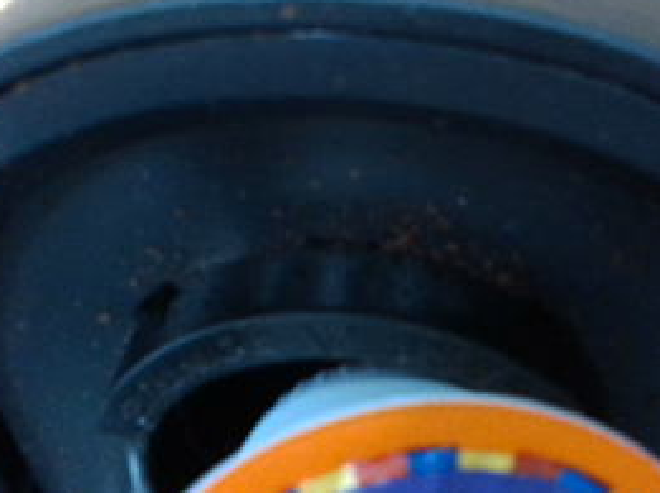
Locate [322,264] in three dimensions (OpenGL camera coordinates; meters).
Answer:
(-0.001, -0.002, -0.075)

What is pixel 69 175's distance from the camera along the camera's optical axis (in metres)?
0.073

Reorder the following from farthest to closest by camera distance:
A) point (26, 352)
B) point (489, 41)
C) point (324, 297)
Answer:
point (26, 352) → point (324, 297) → point (489, 41)

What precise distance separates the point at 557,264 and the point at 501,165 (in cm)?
1.3

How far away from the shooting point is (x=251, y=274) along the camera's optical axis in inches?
3.01

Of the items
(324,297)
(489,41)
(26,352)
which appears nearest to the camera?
(489,41)

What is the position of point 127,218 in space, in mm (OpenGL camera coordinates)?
(-20, 3, -77)

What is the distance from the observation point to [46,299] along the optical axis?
8.6 cm

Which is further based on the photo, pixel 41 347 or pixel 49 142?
pixel 41 347

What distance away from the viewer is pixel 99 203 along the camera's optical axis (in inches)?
2.99

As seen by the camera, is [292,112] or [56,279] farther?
[56,279]

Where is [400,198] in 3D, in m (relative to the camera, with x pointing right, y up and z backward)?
(0.006, 0.004, -0.071)

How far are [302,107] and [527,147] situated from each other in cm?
1.9

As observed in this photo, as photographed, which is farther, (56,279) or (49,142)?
(56,279)

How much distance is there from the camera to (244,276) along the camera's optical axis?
0.077 metres

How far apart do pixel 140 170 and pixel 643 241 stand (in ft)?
0.152

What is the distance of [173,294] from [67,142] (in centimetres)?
2.3

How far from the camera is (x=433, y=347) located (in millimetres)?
71

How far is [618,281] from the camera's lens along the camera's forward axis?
0.240ft

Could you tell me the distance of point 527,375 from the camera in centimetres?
7.2

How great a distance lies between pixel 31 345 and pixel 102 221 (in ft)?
0.077

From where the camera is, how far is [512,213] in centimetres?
7.0
